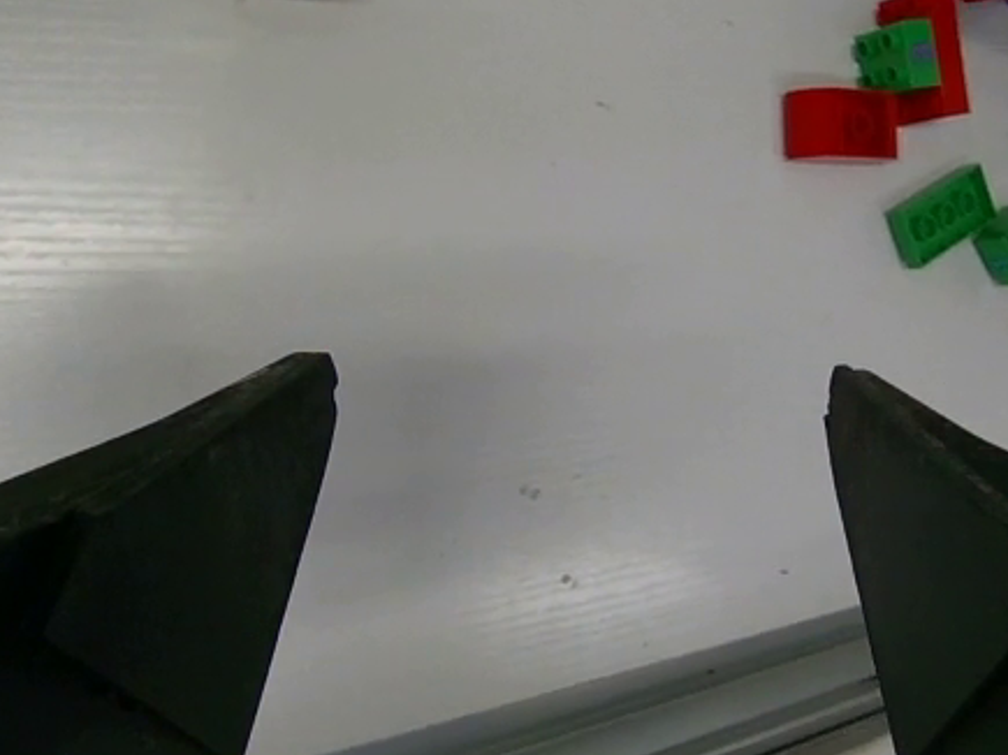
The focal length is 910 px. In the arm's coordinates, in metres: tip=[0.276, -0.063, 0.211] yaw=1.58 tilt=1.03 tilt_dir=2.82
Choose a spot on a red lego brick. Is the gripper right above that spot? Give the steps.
Red lego brick: at (830, 121)
Where the gripper would land: (326, 355)
Gap right in the image ≈ 0.213 m
Gap up in the image ≈ 0.106 m
Image right, in the arm's axes = (cos(yaw), sin(yaw)) = (cos(1.58), sin(1.58)) = (-0.009, 1.000)
Image up, in the arm's axes = (-sin(yaw), cos(yaw)) = (-1.000, -0.009)
Move = gap right × image right + gap up × image up = 0.213 × (-0.009, 1.000) + 0.106 × (-1.000, -0.009) = (-0.108, 0.212) m
New position = tip + move = (0.276, -0.063) + (-0.108, 0.212) = (0.168, 0.149) m
Length of the move = √((-0.108)² + 0.212²) = 0.238 m
Lined up (within 0.02 m)? 0.238 ≥ 0.02, so no
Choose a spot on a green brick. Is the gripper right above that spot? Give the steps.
Green brick: at (948, 211)
Where the gripper would land: (326, 355)
Gap right in the image ≈ 0.305 m
Gap up in the image ≈ 0.073 m
Image right, in the arm's axes = (cos(yaw), sin(yaw)) = (cos(1.58), sin(1.58)) = (-0.009, 1.000)
Image up, in the arm's axes = (-sin(yaw), cos(yaw)) = (-1.000, -0.009)
Move = gap right × image right + gap up × image up = 0.305 × (-0.009, 1.000) + 0.073 × (-1.000, -0.009) = (-0.076, 0.304) m
New position = tip + move = (0.276, -0.063) + (-0.076, 0.304) = (0.200, 0.241) m
Length of the move = √((-0.076)² + 0.304²) = 0.313 m
Lined up (within 0.02 m)? 0.313 ≥ 0.02, so no
